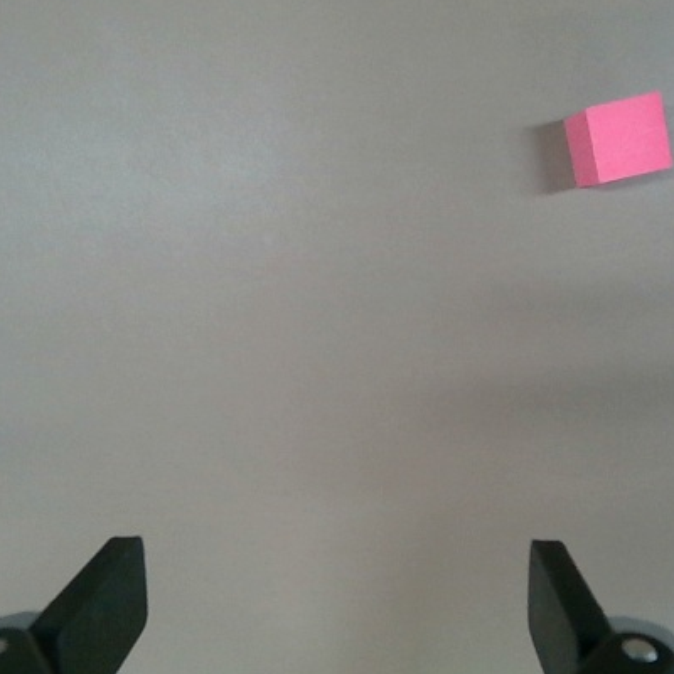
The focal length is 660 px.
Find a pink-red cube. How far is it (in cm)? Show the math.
Pixel: (617, 139)
Edge pixels: (570, 151), (665, 129)
Apparent size = √((665 - 570)² + (151 - 129)²) = 98 px
True size ≈ 7.4 cm
Depth = focal length · true size / apparent size = 660 · 7.4 / 98 = 49.8 cm
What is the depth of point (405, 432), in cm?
61.0
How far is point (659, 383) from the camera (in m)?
0.601
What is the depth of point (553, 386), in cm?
60.2
